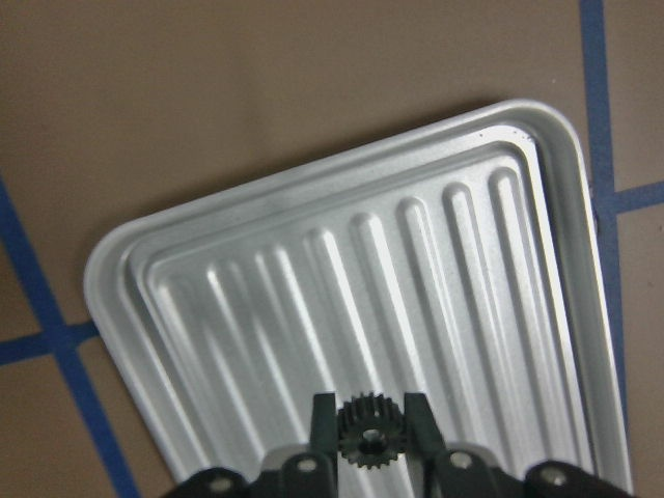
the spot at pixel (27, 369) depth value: 0.196 m
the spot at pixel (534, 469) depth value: 0.106 m
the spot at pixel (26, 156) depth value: 0.175 m
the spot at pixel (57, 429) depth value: 0.205 m
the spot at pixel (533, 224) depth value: 0.205 m
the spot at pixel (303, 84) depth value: 0.182 m
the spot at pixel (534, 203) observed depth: 0.203 m
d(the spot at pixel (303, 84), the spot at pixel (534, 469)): 0.145 m
